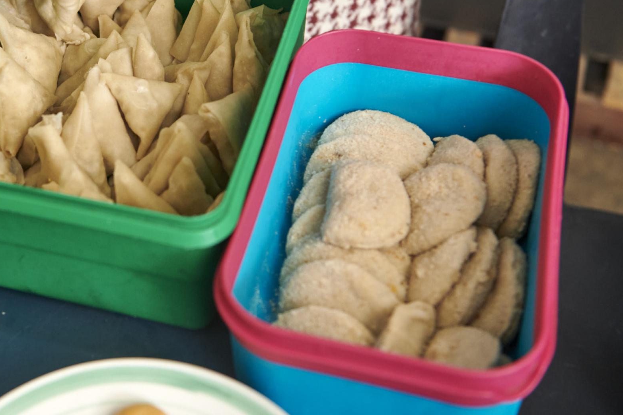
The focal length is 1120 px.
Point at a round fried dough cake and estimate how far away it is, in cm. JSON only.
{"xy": [340, 291], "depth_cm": 62.1}
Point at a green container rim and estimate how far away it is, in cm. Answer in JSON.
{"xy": [83, 208], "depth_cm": 61.6}
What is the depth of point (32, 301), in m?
0.70
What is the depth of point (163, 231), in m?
0.60
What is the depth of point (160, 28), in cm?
86.2
